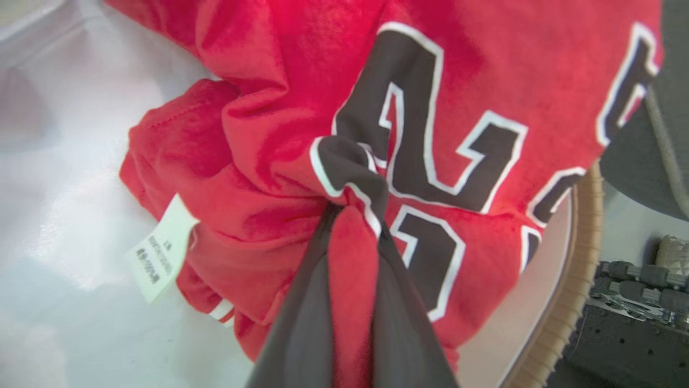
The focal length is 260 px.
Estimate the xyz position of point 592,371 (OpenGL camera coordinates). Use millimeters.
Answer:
(260, -196, -257)

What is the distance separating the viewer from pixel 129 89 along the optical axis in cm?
12.1

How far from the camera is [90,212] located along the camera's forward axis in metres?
0.131

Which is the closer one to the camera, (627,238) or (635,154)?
(635,154)

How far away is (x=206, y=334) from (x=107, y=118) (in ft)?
0.428

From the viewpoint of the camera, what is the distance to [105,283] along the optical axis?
0.138m

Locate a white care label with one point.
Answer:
[156,253]

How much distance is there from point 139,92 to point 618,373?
1.486ft

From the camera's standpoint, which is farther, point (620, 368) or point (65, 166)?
point (620, 368)

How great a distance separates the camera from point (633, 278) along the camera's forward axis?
25.4cm

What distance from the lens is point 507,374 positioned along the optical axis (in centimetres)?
11.1

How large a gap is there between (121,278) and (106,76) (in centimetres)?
10.7

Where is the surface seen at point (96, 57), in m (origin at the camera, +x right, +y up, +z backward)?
(-0.103, 0.052, -0.102)

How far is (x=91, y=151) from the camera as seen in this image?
12.2 cm

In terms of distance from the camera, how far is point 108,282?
0.454 ft

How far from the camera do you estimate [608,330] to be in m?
0.264

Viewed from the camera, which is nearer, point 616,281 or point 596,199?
point 596,199

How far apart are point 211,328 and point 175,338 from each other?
2.0 centimetres
